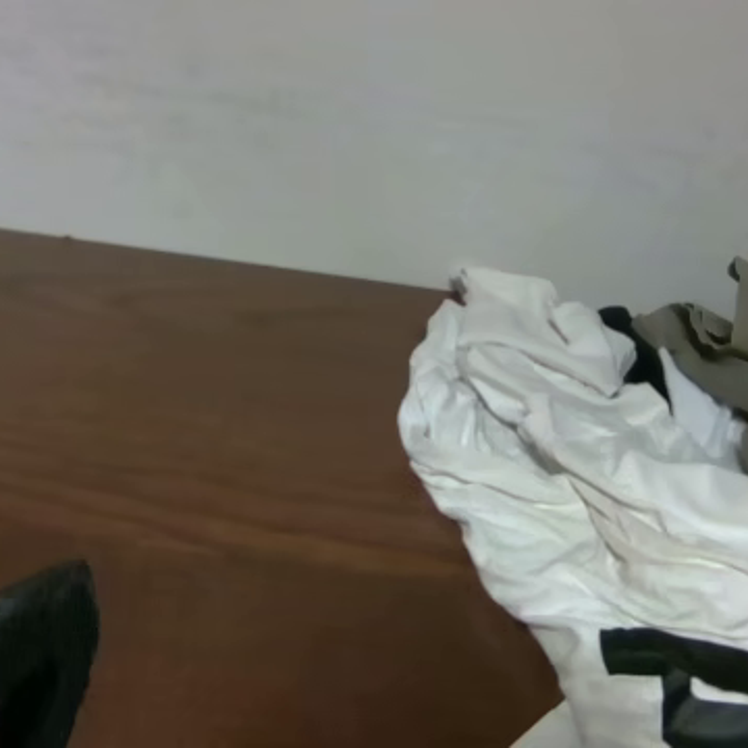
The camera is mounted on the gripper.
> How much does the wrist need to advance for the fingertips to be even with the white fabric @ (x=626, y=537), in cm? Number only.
19
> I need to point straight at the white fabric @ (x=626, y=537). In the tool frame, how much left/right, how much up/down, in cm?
right: 9 and down: 13
